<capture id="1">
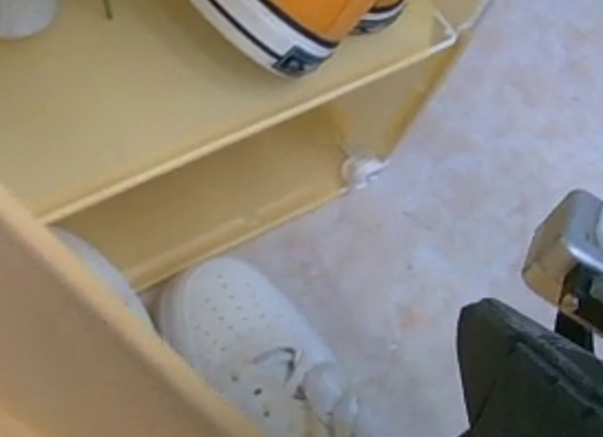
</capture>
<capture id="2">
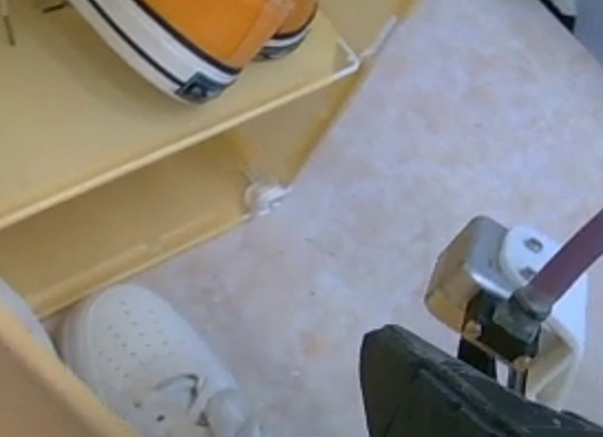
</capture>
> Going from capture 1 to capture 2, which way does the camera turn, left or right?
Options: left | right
right
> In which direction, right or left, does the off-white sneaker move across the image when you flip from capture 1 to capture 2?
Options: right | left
left
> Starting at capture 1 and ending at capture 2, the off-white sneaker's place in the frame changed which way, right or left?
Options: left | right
left
